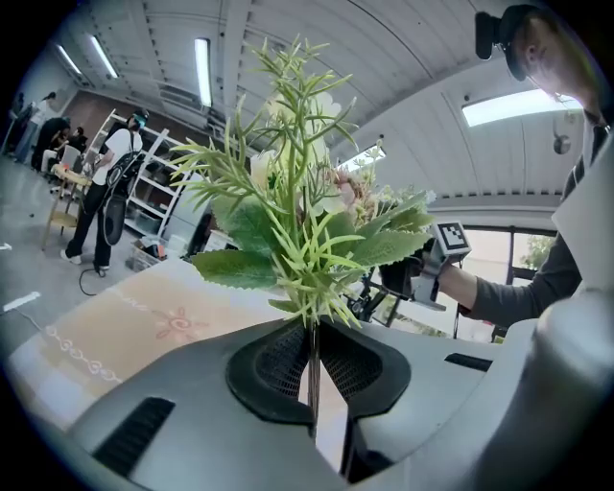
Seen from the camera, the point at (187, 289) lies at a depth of 1.1 ft.
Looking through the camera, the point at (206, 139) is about 8.1 ft away.
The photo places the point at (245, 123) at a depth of 7.3 ft.
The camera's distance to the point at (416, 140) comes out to 4.5 ft.
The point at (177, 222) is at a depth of 6.6 ft.
